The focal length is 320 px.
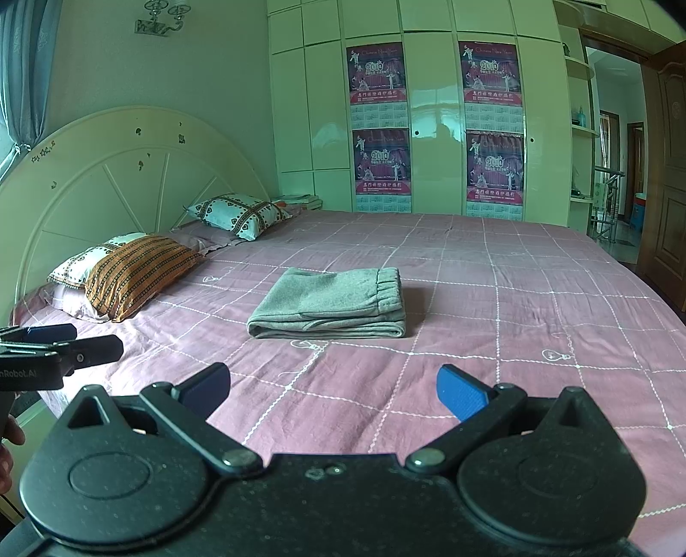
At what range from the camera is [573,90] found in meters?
1.447

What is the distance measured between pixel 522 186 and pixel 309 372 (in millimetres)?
1867

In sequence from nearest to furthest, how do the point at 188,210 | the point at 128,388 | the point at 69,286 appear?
the point at 128,388, the point at 69,286, the point at 188,210

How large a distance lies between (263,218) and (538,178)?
163.9 cm

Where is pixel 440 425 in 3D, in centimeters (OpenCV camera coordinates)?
(12.8, 16.8, 36.3)

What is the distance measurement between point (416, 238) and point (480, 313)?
1.811 feet

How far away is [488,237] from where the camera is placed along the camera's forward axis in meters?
1.101

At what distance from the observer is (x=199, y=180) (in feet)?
4.784

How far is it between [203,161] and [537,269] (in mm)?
1550

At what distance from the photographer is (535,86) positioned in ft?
4.516

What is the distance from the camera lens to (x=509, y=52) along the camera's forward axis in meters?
1.328

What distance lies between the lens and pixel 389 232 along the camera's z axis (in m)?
1.199

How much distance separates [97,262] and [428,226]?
47.09 inches

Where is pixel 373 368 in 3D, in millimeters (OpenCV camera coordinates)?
(55, 121, 490)

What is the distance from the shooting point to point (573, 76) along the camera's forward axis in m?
1.361

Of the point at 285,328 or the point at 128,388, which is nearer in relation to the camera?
the point at 128,388

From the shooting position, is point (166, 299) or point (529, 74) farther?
point (529, 74)

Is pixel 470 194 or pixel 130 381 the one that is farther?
pixel 470 194

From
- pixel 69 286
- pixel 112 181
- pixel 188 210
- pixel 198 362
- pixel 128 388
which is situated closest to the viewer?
pixel 128 388

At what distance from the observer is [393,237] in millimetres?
1145

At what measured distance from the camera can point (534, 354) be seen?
0.464 metres

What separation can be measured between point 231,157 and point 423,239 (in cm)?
122.0

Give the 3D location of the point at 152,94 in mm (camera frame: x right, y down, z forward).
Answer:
(-845, -895, 1077)
